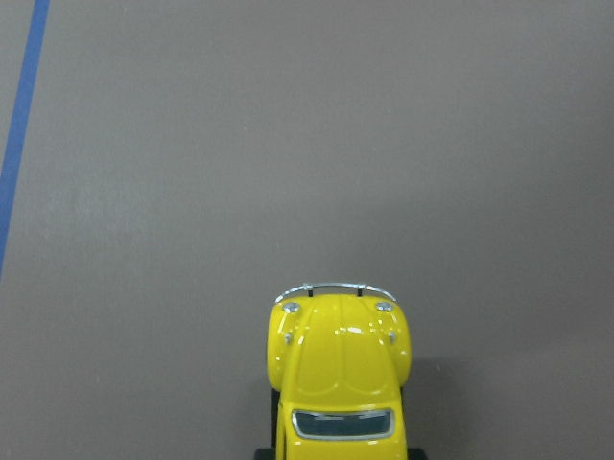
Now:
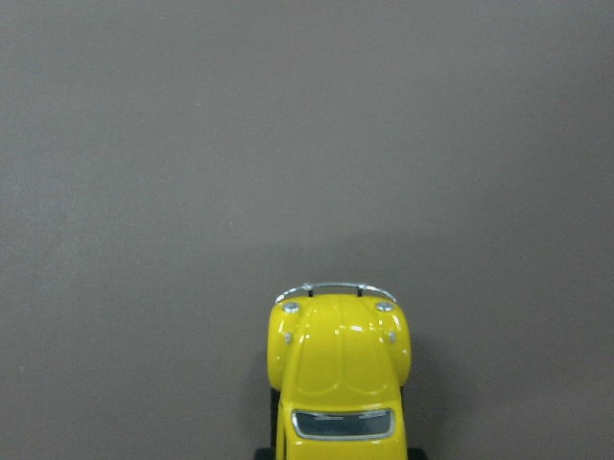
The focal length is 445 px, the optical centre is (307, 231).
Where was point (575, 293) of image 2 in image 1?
[596, 302]
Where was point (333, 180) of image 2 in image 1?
[367, 190]
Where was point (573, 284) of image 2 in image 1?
[595, 293]
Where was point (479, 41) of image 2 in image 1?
[514, 49]
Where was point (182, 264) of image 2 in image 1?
[230, 267]
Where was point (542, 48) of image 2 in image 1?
[579, 54]
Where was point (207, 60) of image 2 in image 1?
[251, 74]
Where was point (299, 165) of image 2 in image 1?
[336, 175]
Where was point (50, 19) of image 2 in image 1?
[108, 37]
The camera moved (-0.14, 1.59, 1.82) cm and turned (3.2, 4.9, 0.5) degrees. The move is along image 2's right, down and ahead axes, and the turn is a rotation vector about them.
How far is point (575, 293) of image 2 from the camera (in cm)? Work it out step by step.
Same point in image 1: (596, 302)
Lens distortion: small
With the camera's turn undone = (596, 302) rotated by (-3.2, -4.9, -0.5) degrees = (548, 321)
Shift in y = 321 - 293 = 28 px
Pixels from centre = 321 - 231 = 90 px
Depth = (focal length * move down - pixels from centre * move ahead) / shift = (445 * 1.59 - 90 * 1.82) / 28 = (707.55 - 163.8) / 28 = 543.75 / 28 = 19.4 cm
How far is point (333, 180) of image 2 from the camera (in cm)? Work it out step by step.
Same point in image 1: (367, 190)
Lens distortion: small
With the camera's turn undone = (367, 190) rotated by (-3.2, -4.9, -0.5) degrees = (328, 215)
Shift in y = 215 - 180 = 35 px
Pixels from centre = 215 - 231 = -16 px
Depth = (focal length * move down - pixels from centre * move ahead) / shift = (445 * 1.59 - (-16) * 1.82) / 35 = (707.55 - (-29.12)) / 35 = 736.67 / 35 = 21.0 cm
